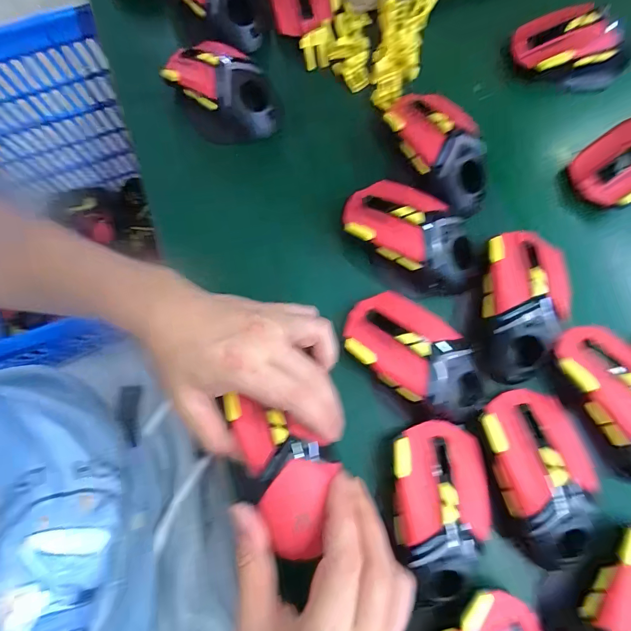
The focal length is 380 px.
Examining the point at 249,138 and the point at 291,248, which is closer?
the point at 249,138

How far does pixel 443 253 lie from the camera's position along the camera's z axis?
290 millimetres

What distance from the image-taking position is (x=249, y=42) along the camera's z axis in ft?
1.192

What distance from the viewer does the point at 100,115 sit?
2.290ft

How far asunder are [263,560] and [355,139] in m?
0.350

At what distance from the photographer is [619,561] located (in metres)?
0.247

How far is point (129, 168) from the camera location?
83.1 centimetres

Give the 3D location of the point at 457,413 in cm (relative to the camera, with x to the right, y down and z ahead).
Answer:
(10.6, 7.3, 28.1)

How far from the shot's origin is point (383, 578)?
21.4 centimetres

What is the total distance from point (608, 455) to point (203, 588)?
0.364m

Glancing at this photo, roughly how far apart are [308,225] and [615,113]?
317 mm

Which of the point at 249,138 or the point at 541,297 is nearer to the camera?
the point at 541,297

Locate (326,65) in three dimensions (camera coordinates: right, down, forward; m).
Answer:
(0.010, -0.240, 0.364)

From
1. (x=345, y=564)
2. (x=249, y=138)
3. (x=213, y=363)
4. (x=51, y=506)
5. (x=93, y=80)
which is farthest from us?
(x=93, y=80)

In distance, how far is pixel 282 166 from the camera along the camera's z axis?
0.381 metres

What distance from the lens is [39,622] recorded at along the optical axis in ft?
0.812

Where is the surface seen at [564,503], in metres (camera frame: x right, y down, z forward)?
(0.162, 0.122, 0.247)

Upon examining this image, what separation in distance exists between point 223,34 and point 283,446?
37.3 centimetres

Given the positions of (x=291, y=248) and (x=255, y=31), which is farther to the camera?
(x=291, y=248)

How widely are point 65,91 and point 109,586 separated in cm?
73.3

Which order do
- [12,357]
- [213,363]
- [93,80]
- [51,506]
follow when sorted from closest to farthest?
1. [213,363]
2. [51,506]
3. [12,357]
4. [93,80]

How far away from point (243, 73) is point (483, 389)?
1.098 feet

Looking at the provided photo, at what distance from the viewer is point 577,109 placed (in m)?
0.363
